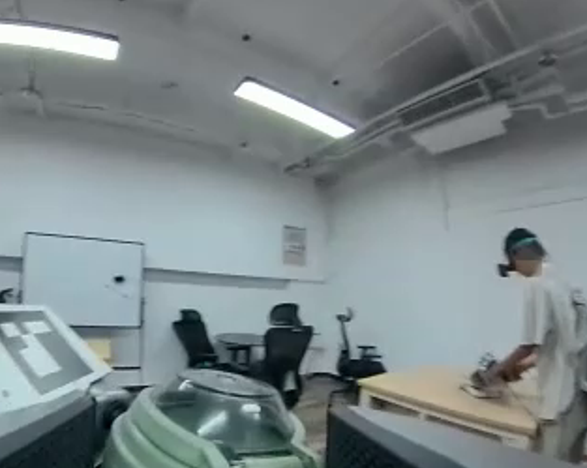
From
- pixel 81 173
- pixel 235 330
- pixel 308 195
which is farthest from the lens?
pixel 308 195

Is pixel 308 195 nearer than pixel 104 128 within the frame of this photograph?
No

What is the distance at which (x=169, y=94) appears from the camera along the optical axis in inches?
110.75

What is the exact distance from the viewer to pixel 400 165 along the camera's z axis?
3906 millimetres

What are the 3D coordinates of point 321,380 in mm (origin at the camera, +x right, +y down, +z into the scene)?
(511, 2173, 4008)

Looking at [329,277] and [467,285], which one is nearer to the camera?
[467,285]

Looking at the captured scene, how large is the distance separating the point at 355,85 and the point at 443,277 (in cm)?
234.7

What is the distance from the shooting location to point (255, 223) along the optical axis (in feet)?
12.815

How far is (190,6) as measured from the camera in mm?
1850

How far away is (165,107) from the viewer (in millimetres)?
2997

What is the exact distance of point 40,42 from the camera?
124.7cm

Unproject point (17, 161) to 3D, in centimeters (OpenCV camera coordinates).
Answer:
(-284.3, -90.3, 207.2)

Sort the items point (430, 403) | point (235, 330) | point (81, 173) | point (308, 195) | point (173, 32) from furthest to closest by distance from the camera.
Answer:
point (308, 195)
point (235, 330)
point (81, 173)
point (173, 32)
point (430, 403)

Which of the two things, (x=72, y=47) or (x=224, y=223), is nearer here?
(x=72, y=47)

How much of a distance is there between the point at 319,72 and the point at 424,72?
3.687 ft

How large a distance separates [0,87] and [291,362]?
13.241ft

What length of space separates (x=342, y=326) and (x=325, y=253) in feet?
4.623

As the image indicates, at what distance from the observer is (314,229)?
4.573 m

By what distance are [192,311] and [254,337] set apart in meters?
0.841

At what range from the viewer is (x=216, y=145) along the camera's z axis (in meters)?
3.693

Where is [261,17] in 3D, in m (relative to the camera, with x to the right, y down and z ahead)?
(-0.161, -1.868, 2.183)

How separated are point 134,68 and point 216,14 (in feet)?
3.292

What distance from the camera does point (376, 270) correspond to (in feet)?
13.115
